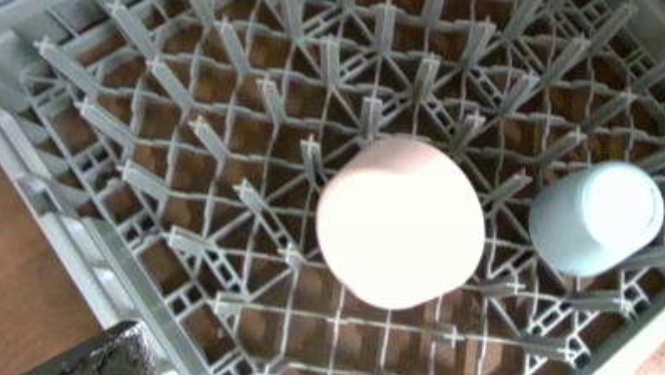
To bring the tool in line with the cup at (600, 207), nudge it right.
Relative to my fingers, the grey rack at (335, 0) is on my left.
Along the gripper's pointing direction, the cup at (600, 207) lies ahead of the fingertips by 22.8 centimeters.
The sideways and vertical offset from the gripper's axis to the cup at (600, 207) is 12.1 centimeters right and 10.4 centimeters down.
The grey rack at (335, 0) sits 49.2 centimeters from the camera.
